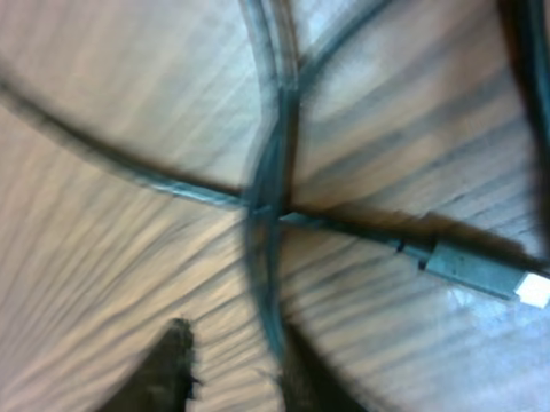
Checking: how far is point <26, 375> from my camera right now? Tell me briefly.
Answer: About 19.7 cm from the camera.
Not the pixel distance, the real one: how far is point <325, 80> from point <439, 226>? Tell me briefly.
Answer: 4.6 cm or so.
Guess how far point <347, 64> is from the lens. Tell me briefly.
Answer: Roughly 8.6 cm.
